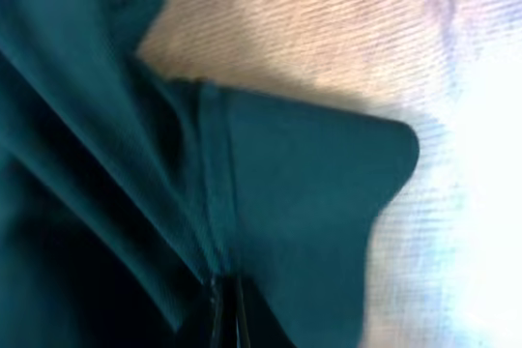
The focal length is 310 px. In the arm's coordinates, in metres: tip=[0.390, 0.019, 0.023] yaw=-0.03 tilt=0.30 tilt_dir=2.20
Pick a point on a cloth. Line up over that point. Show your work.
Cloth: pixel (130, 184)
Spot straight below the gripper: (246, 256)
Error right in the picture: about -0.048 m
Error up in the picture: about 0.025 m
Picture right, in the arm's axes = (cos(yaw), sin(yaw)) = (cos(-0.03), sin(-0.03)) = (1.000, -0.030)
Picture up, in the arm's axes = (-sin(yaw), cos(yaw)) = (0.030, 1.000)
Move = error right * picture right + error up * picture up = -0.048 * (1.000, -0.030) + 0.025 * (0.030, 1.000) = (-0.047, 0.026) m
Target = tip + move = (0.390, 0.019) + (-0.047, 0.026) = (0.343, 0.045) m
Length of the move = sqrt((-0.047)^2 + 0.026^2) = 0.054 m
Lined up to begin with (within 0.02 m)? 0.054 >= 0.02, so no
